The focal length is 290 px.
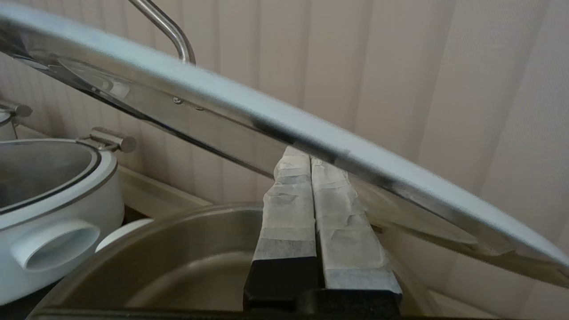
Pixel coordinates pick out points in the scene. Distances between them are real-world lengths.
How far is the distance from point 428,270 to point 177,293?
314 millimetres

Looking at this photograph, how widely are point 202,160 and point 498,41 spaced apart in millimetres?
464

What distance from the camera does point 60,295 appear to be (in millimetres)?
245

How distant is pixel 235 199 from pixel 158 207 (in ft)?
0.528

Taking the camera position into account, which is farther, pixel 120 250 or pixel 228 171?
pixel 228 171

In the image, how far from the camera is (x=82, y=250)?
367 mm

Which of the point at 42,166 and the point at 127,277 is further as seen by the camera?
the point at 42,166

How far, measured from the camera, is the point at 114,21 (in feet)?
1.787

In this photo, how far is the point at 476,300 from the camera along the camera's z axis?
0.345 metres

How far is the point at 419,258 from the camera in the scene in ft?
1.213

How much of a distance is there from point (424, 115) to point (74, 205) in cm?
45.3

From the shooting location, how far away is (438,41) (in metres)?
0.289

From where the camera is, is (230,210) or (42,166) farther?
(42,166)

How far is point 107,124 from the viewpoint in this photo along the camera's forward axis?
2.225 feet

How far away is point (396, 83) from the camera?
1.064ft

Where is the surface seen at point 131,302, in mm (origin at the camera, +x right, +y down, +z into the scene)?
(-166, 150, 308)

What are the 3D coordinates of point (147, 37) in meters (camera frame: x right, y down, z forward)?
(-0.247, -0.227, 0.510)

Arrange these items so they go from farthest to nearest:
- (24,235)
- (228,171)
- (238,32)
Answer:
(228,171)
(238,32)
(24,235)

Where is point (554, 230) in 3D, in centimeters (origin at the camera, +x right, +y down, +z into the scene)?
(26.9, 6.6, 28.4)

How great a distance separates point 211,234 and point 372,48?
0.296 meters

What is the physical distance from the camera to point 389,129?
13.63 inches

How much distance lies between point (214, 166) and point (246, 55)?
211 millimetres

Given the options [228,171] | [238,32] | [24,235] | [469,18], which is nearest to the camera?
[469,18]
